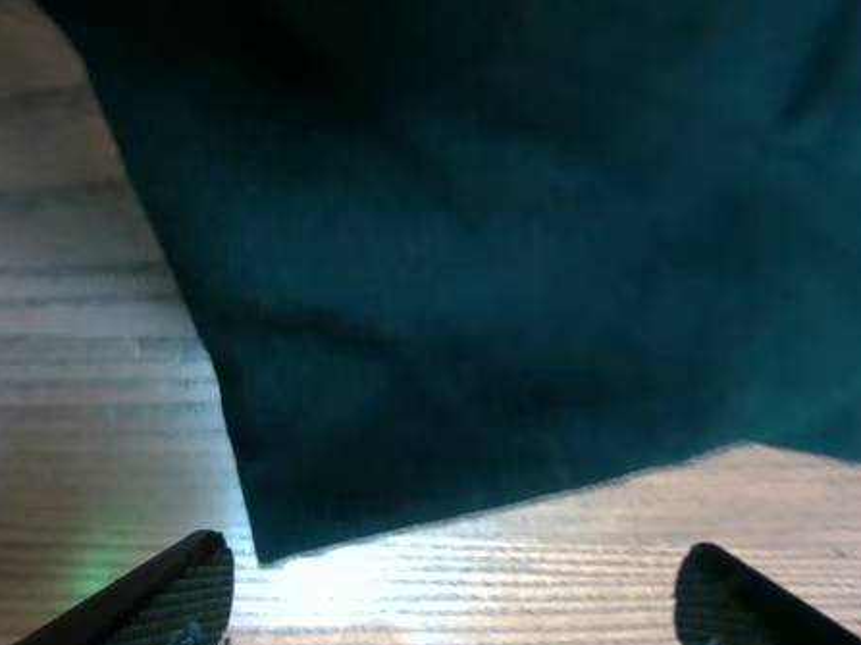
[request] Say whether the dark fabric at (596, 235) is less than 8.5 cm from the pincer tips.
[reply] yes
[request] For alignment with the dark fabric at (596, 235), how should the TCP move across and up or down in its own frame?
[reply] 2.3 cm to the right, then 4.3 cm up
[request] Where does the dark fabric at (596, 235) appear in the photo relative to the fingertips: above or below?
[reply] above
